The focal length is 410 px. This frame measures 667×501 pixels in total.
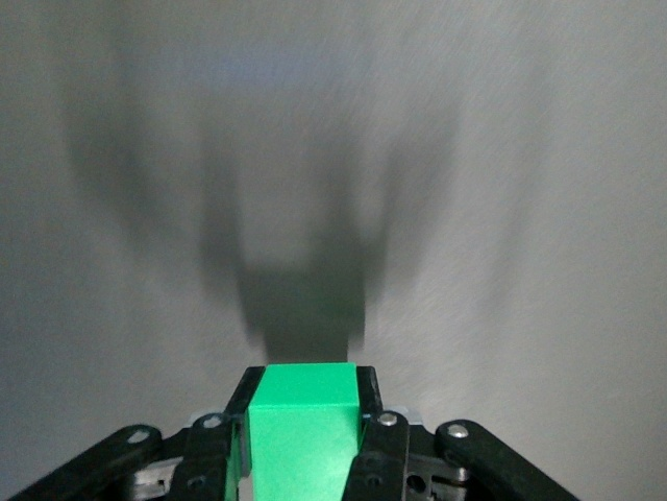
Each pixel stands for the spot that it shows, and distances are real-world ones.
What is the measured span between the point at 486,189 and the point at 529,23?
5.6 centimetres

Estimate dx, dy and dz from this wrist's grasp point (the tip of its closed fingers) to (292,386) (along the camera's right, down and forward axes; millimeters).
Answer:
(-5, -17, -24)

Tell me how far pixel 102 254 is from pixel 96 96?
0.206ft

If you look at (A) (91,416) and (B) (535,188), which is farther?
(A) (91,416)

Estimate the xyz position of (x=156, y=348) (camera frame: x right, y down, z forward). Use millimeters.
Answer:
(-83, 43, 185)

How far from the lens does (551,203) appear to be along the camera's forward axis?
15.5 centimetres

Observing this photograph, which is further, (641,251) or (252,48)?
(641,251)

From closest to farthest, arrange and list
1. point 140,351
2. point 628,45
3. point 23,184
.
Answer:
1. point 628,45
2. point 23,184
3. point 140,351

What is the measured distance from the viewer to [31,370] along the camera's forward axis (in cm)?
18.9

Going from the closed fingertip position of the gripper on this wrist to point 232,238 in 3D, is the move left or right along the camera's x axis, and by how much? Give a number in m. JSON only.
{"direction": "left", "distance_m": 0.032}

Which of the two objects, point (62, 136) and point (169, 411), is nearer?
point (62, 136)

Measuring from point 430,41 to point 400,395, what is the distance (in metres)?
0.149

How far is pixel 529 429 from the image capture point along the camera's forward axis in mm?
195

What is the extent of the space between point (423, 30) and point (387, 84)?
20 millimetres

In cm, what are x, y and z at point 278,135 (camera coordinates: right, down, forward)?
(-2.1, -4.4, 14.9)

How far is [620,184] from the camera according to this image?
0.495 ft

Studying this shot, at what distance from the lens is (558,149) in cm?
14.7

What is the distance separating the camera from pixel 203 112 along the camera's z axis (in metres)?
0.146

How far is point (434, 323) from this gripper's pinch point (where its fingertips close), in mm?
63

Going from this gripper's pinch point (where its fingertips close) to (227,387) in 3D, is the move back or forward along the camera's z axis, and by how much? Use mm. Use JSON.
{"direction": "forward", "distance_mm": 27}

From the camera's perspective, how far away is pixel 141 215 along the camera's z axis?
163 millimetres

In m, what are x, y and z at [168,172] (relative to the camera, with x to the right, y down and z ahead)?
(-0.065, -0.032, 0.155)

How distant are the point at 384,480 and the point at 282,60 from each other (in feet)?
0.429

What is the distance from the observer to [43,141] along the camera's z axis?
151 mm

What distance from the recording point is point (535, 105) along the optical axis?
5.59 inches

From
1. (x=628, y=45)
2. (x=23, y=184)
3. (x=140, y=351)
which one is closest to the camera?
(x=628, y=45)

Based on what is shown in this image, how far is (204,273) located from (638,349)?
0.191 metres
